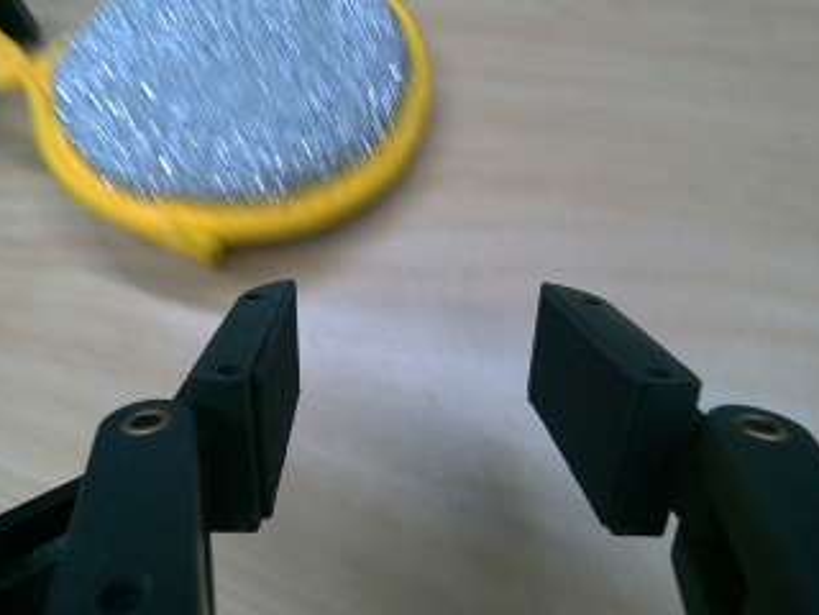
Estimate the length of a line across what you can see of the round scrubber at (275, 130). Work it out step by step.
Real size ≈ 11.0 cm
Edges: (37, 130), (423, 130)
Apparent size = 423 − 37 = 386 px
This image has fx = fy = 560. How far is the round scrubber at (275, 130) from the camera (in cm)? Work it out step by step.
Distance = focal length × real size ÷ apparent size = 560 × 11.0 ÷ 386 = 16.0 cm
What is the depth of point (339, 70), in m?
0.16
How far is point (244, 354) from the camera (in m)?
0.08
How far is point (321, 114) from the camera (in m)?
0.15
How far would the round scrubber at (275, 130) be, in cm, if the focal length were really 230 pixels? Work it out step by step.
Distance = focal length × real size ÷ apparent size = 230 × 11.0 ÷ 386 = 6.6 cm
